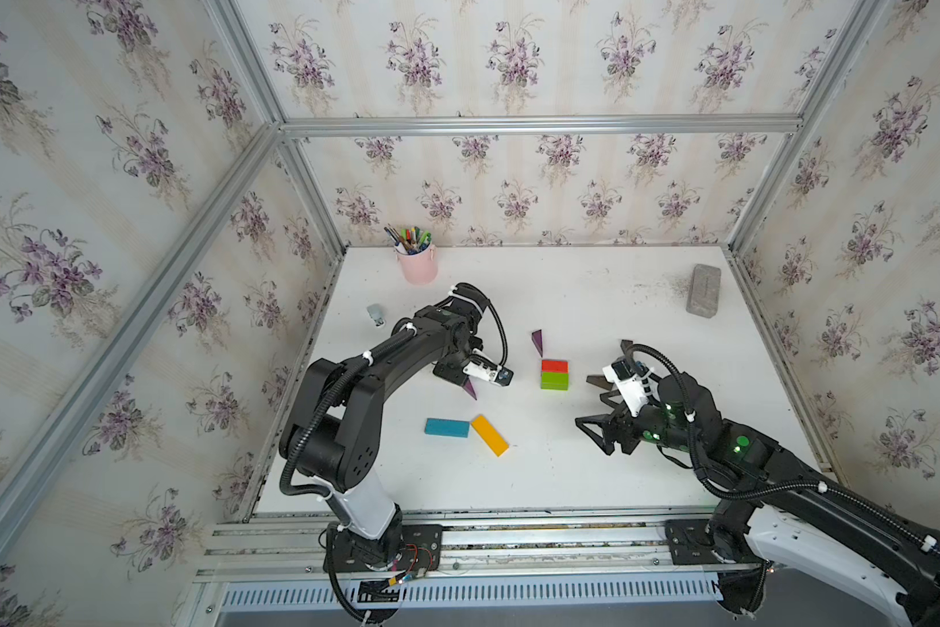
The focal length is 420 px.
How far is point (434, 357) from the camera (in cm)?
62.8
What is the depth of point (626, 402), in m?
0.664
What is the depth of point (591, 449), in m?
0.858
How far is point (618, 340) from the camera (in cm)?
101.1
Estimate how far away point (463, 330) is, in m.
0.680
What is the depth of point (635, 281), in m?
1.151
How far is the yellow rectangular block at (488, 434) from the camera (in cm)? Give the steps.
Opposite edges: (473, 416), (504, 451)
True size: about 9.7 cm
Size in pixels = sqrt((504 - 473)^2 + (451 - 416)^2) = 47 px
Distance = focal length * true size / size in pixels = 420 * 9.7 / 47 = 86.7 cm
